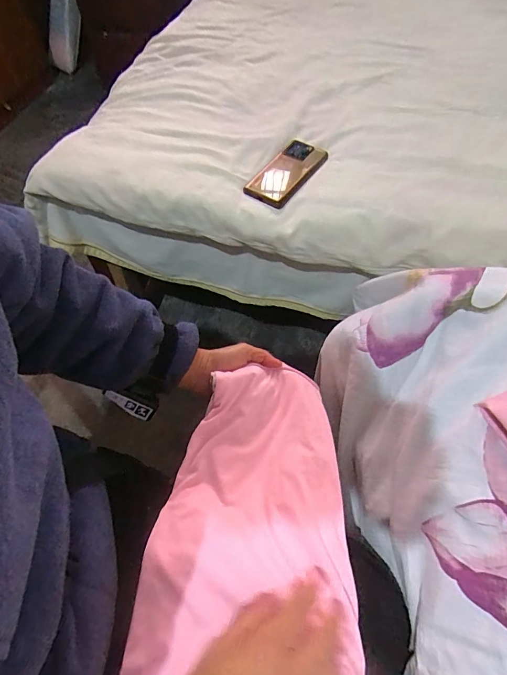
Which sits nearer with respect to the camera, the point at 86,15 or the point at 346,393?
the point at 346,393

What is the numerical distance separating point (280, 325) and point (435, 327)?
2.060ft

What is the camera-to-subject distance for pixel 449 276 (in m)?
0.433

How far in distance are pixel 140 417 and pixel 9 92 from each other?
175.1cm

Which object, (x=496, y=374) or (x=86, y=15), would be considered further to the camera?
(x=86, y=15)

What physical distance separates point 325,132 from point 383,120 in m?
0.126

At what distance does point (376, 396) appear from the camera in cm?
47.2

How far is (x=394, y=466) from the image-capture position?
42.2 cm

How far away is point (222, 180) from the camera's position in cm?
62.3

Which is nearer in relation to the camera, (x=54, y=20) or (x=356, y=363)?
(x=356, y=363)

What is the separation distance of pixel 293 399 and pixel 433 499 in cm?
18.6

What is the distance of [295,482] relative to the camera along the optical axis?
1.329 feet

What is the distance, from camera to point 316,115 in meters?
0.708

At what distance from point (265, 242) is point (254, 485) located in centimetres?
38.0

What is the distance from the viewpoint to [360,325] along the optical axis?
19.63 inches

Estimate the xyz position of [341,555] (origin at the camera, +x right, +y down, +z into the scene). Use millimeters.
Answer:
(81, 203, 352)

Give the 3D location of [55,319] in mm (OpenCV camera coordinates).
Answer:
(-190, -17, 353)

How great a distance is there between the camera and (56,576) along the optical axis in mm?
233

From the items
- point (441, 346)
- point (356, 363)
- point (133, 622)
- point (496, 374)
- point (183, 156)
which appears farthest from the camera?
point (183, 156)

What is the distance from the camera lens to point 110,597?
315mm

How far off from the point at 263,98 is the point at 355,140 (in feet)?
0.738

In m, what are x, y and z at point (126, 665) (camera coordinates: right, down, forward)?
(-0.107, 0.277, 0.313)

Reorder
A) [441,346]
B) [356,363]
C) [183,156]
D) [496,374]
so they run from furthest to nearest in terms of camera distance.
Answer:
[183,156]
[356,363]
[441,346]
[496,374]
